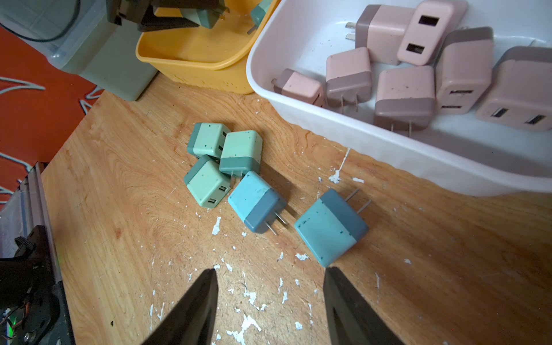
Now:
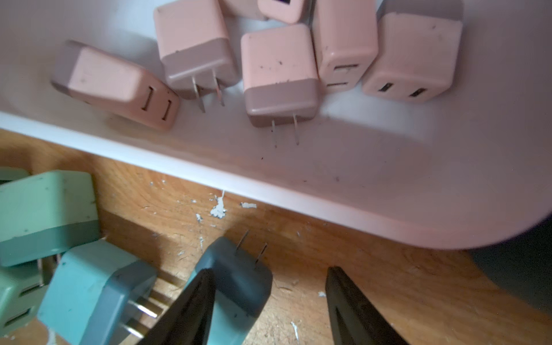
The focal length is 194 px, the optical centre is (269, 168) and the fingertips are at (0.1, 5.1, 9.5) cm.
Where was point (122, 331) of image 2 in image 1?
[265, 225]
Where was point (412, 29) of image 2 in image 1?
[531, 70]
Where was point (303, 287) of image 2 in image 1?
[391, 250]
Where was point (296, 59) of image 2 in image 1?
[419, 86]
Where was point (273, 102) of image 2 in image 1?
[396, 110]
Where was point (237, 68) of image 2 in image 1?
[372, 91]
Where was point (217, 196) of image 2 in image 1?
[335, 169]
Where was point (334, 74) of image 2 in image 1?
[449, 97]
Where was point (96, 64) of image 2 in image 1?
[298, 79]
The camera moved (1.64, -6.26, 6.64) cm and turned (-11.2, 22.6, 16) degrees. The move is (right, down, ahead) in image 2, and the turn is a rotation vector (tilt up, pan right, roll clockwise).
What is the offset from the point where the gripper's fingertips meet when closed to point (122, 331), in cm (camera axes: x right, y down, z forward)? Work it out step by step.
Match in image 1: (265, 225)
Lens distortion: small
Without the rotation = (265, 225) rotated by (11.2, -22.6, -16) degrees = (198, 198)
Parallax in y = 198 - 331 = -133 px
Pixels from centre = 198 - 168 = 30 px
Depth = (focal length * move down - pixels from centre * move ahead) / parallax = (194 * (-6.26) - 30 * 6.64) / (-133) = (-1214.44 - 199.2) / (-133) = -1413.64 / (-133) = 10.6 cm
Right of the camera ~ -8.1 cm
Down from the camera ~ 8.4 cm
Offset = (right, down, depth) - fingertips = (-8.1, 8.4, 10.6) - (0.1, 5.1, 9.5) = (-8.2, 3.3, 1.1) cm
Is that point where the fingertips would close? no
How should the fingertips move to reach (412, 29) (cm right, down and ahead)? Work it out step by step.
Match in image 1: (531, 70)
Lens distortion: small
Without the rotation = (531, 70) rotated by (11.2, -22.6, -16) degrees = (374, 10)
Parallax in x = 374 - 412 = -38 px
Pixels from centre = 374 - 269 = 105 px
Depth = (focal length * move right - pixels from centre * move ahead) / parallax = (194 * 1.64 - 105 * 6.64) / (-38) = (318.16 - 697.2) / (-38) = -379.04 / (-38) = 10.0 cm
Right of the camera ~ 7.4 cm
Down from the camera ~ -6.7 cm
Offset = (right, down, depth) - fingertips = (7.4, -6.7, 10.0) - (0.1, 5.1, 9.5) = (7.3, -11.8, 0.5) cm
Is that point where the fingertips would close? no
